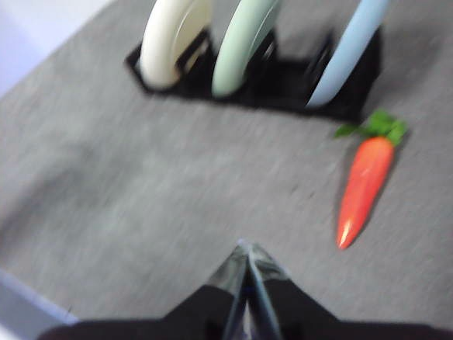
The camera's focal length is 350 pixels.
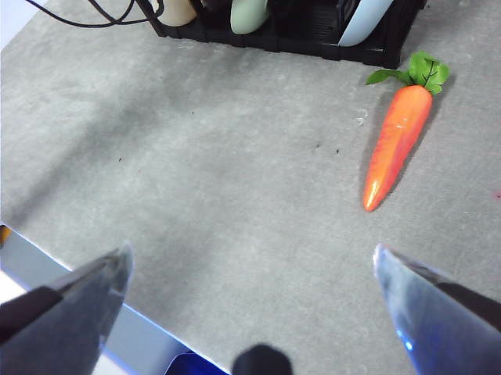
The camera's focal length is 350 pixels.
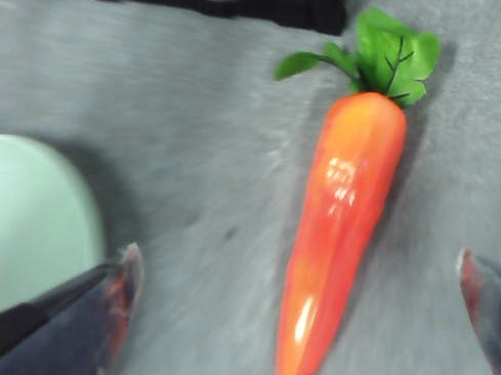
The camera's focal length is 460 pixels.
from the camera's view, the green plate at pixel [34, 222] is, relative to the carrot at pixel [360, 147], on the left.
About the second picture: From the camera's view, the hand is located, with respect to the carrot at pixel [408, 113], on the left.
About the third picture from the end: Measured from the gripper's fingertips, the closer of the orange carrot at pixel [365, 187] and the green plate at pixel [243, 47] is the orange carrot.
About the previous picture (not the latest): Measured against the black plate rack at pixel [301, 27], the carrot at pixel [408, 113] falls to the right in the image.
